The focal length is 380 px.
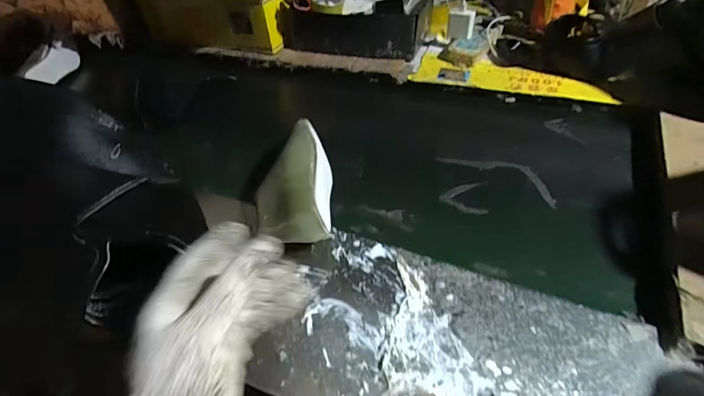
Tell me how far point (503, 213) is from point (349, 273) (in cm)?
27.4

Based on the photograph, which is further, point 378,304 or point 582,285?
point 582,285

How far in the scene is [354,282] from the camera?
1.526ft

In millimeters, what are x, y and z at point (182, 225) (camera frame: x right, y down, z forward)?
(-202, 32, 441)

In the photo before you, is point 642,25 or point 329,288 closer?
point 329,288

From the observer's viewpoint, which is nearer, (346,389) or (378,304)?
(346,389)

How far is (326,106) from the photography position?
83.4 cm

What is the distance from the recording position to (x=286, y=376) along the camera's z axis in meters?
0.382

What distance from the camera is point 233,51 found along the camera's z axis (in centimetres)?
95.8

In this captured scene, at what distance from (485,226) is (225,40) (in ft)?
2.545

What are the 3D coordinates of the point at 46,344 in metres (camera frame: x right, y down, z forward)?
(-0.470, 0.225, 0.568)

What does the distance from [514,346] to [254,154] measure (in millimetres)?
515

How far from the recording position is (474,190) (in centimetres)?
59.8

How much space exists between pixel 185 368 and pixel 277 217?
261 mm

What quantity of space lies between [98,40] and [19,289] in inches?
28.44

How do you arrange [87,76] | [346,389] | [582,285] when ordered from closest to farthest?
[346,389] < [582,285] < [87,76]

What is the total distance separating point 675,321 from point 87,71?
4.317ft

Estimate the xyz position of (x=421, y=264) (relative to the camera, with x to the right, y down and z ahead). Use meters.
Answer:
(0.087, 0.083, 0.484)

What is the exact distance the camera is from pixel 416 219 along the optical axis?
0.691 m

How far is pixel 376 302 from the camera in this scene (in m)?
0.444

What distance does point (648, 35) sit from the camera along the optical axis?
2.283 feet

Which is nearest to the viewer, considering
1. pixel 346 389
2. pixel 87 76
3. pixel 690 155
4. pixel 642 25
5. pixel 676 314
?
pixel 346 389

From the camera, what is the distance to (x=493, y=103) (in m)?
0.769
